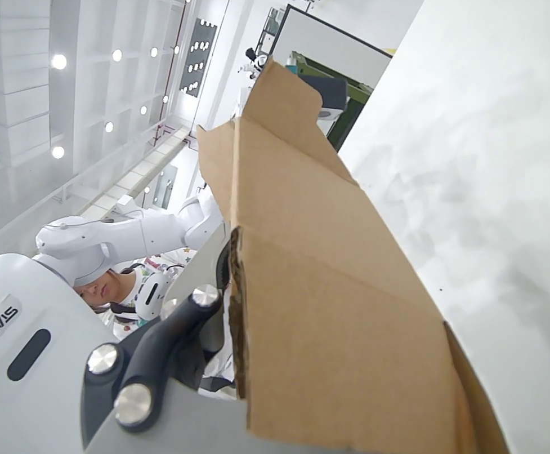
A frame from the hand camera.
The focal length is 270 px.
estimated 3D distance, the surface at (413, 178) to the surface at (140, 0): 626.5 cm
3D distance between the surface at (66, 159) and the surface at (329, 431): 605.2 cm
the surface at (500, 239) to the surface at (426, 1) straight line: 46.7 cm
distance camera to the surface at (140, 0): 429.4 cm
depth of the surface at (500, 239): 23.1 cm
distance camera to the surface at (66, 159): 448.2 cm
closer one (the surface at (413, 178), the surface at (329, 431)): The surface at (329, 431)
